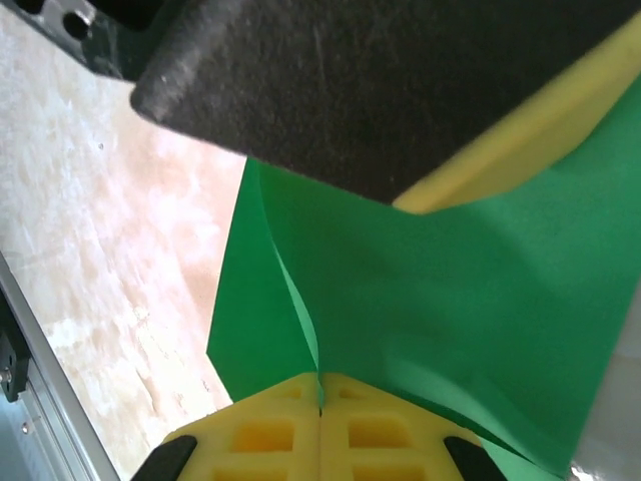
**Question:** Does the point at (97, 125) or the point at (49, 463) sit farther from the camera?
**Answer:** the point at (49, 463)

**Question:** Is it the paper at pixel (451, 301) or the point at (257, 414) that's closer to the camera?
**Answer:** the point at (257, 414)

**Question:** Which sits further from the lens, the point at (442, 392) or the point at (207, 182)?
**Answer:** the point at (207, 182)

